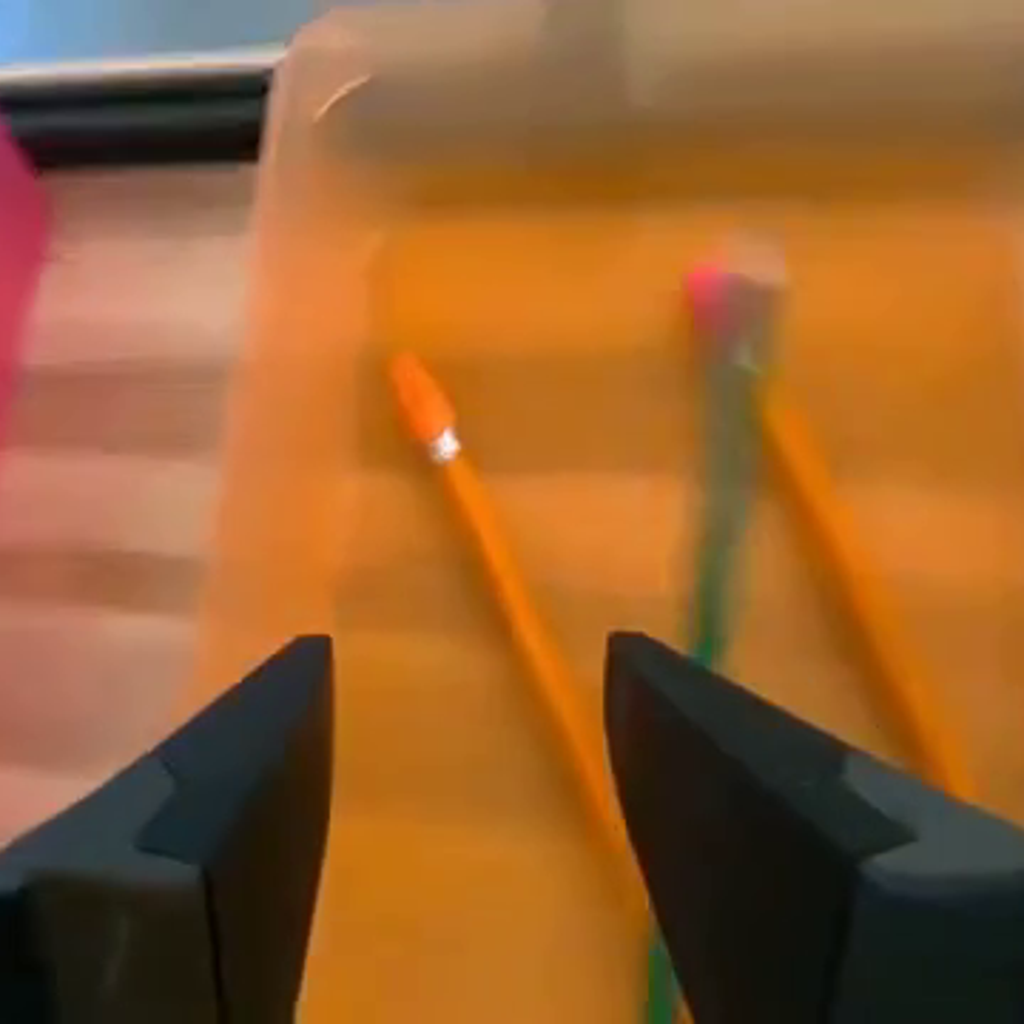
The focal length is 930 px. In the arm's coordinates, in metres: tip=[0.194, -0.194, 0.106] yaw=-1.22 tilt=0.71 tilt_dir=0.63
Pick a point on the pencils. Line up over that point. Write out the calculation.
Pencils: pixel (504, 604)
Going straight down, the gripper lands at: (550, 745)
Error right in the picture ~ -0.009 m
Error up in the picture ~ 0.033 m
Picture right, in the arm's axes = (cos(yaw), sin(yaw)) = (cos(-1.22), sin(-1.22)) = (0.344, -0.939)
Picture up, in the arm's axes = (-sin(yaw), cos(yaw)) = (0.939, 0.344)
Move = error right * picture right + error up * picture up = -0.009 * (0.344, -0.939) + 0.033 * (0.939, 0.344) = (0.028, 0.020) m
Goal = tip + move = (0.194, -0.194) + (0.028, 0.020) = (0.222, -0.174) m
Distance to move = sqrt(0.028**2 + 0.020**2) = 0.034 m
Lined up already (within 0.02 m)? 0.034 >= 0.02, so no
